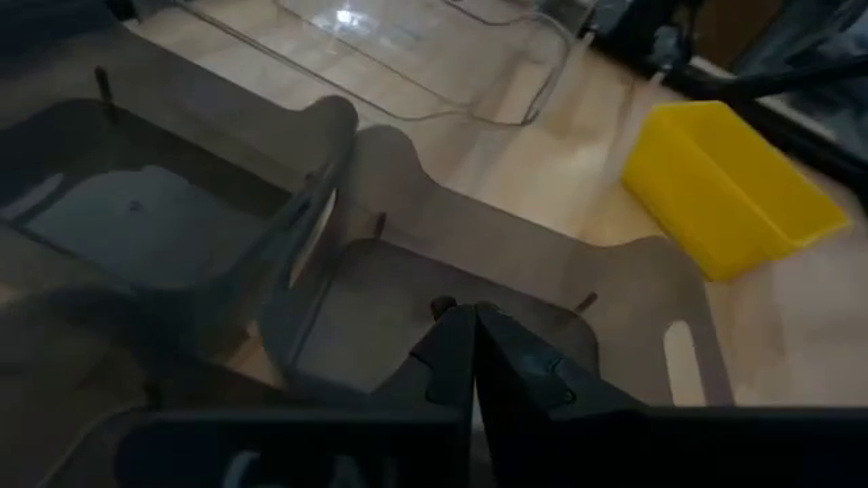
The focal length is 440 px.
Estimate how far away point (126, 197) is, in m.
0.244
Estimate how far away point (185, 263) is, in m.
0.232
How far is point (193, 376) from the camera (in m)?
0.199
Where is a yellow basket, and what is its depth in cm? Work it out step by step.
Location: (724, 191)
Edge pixels: (644, 120), (785, 254)
Span in the image = sqrt((785 - 644)^2 + (254 - 120)^2) = 195 px
True span ≈ 14.5 cm
Distance = focal length * true span / span in the image = 440 * 14.5 / 195 = 32.7 cm
